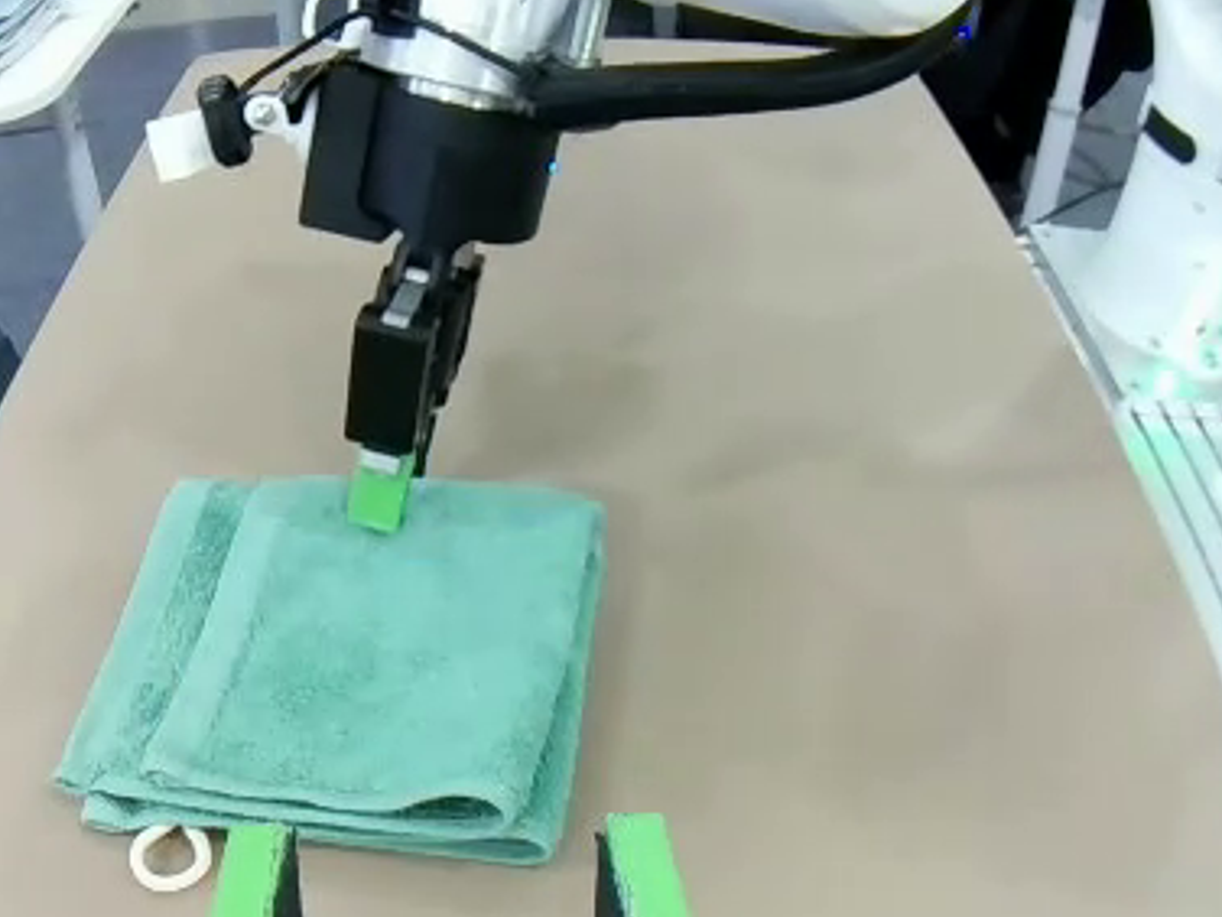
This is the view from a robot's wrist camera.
> Would you mind estimating how wide the small mint-green terry towel at (316, 674) is in centimetres?
19.6 cm, roughly.
> distance camera the small mint-green terry towel at (316, 674)
(Unit: centimetres)
About 47.2 cm.
